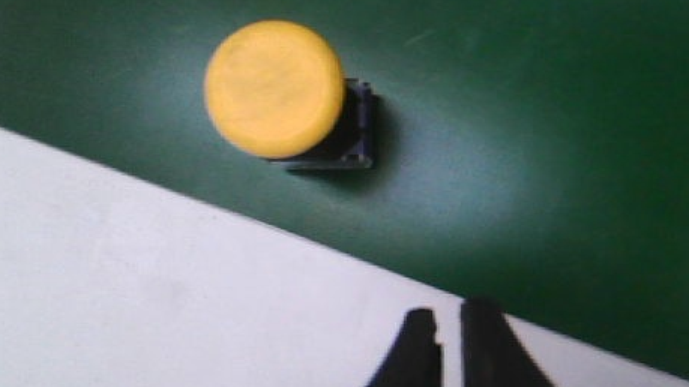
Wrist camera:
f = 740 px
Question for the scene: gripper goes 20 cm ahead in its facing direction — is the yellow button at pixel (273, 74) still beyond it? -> no
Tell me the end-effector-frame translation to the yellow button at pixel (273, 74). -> left: 4.6 cm, then up: 2.6 cm, then forward: 8.3 cm
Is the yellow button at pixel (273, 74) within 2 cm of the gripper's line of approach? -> no
